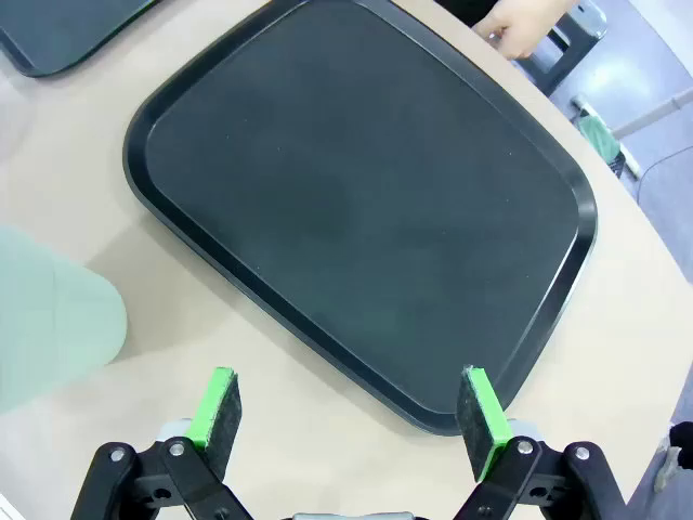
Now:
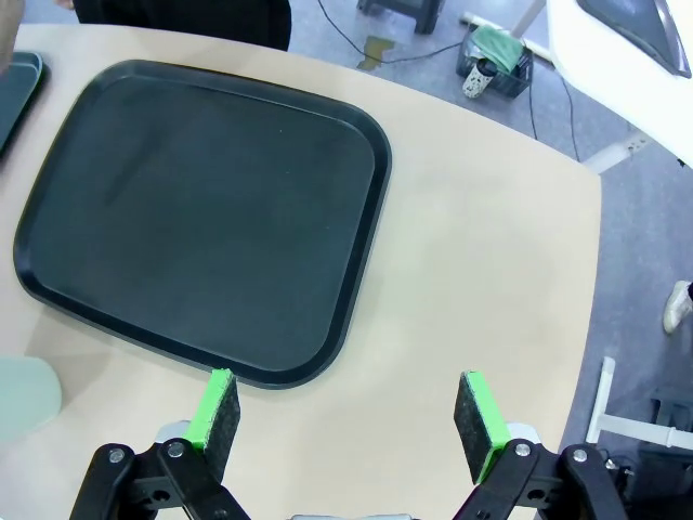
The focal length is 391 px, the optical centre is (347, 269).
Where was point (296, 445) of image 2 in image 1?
[405, 492]
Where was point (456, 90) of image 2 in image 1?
hidden
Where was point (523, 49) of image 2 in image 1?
[618, 153]
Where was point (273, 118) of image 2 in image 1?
[503, 135]
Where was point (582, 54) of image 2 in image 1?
out of view
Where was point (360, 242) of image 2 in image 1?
[547, 303]
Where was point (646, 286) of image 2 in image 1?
hidden
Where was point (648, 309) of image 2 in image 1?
hidden
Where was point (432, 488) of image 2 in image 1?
out of view
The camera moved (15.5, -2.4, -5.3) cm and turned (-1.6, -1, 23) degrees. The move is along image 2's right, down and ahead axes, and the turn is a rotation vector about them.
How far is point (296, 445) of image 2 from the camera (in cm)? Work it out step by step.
In image 1: (405, 492)
Lens distortion: too large to triangulate
Estimated depth ≈ 31.6 cm
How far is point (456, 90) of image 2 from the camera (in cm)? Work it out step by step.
In image 1: hidden, so can't triangulate
Estimated depth ≈ 142.7 cm
